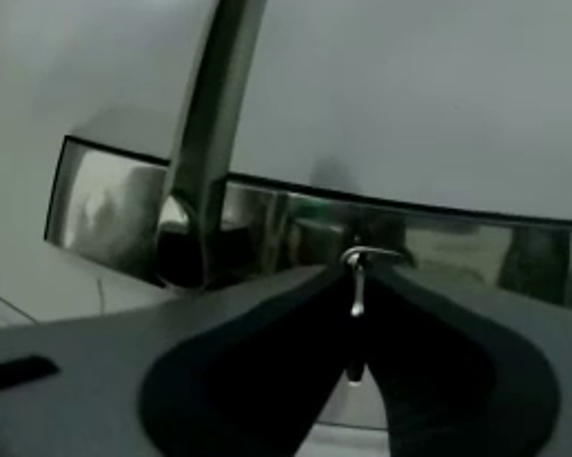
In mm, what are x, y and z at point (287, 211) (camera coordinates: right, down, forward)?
(0, -8, 177)

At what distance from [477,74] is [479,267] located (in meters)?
0.108

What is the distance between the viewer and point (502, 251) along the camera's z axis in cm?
15.7

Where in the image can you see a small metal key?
[355,289]

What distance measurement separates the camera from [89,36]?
206 mm

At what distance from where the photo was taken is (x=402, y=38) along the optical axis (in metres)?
0.161

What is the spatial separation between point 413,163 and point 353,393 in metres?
0.132

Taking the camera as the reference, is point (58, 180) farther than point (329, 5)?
Yes

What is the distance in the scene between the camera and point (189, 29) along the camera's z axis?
0.619ft

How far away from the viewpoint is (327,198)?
17.4cm

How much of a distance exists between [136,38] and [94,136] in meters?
0.069

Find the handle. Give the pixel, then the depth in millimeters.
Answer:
(218,114), 123 millimeters

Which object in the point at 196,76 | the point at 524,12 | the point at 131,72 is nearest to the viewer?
the point at 196,76

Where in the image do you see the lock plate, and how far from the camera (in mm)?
[320, 222], 173 mm

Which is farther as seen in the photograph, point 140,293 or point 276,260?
point 140,293

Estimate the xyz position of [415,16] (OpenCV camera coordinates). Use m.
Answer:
(0.073, -0.121, 0.157)

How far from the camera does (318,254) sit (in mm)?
172

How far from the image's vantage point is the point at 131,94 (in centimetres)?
20.0

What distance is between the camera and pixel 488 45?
14.9 centimetres

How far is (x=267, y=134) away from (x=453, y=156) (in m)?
0.103
